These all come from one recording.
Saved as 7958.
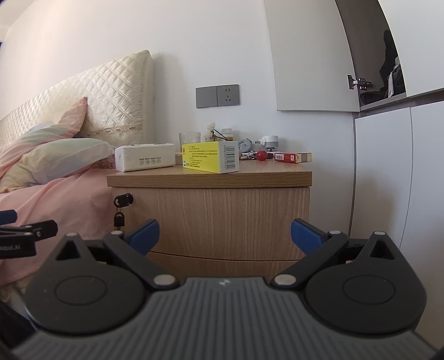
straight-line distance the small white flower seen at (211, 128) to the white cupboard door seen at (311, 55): 48.2 centimetres.
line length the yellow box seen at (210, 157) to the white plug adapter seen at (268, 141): 39.6 centimetres.
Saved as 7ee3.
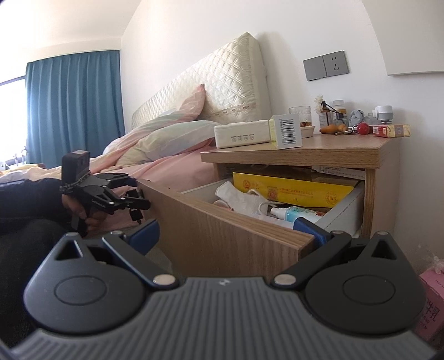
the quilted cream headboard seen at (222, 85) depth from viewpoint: 83.1 centimetres.
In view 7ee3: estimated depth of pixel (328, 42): 55.2 centimetres.
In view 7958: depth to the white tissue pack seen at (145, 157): 43.9 centimetres.
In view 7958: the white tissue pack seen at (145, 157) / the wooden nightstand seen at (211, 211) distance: 20.3 centimetres.
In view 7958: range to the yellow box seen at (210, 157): 34.4 centimetres.
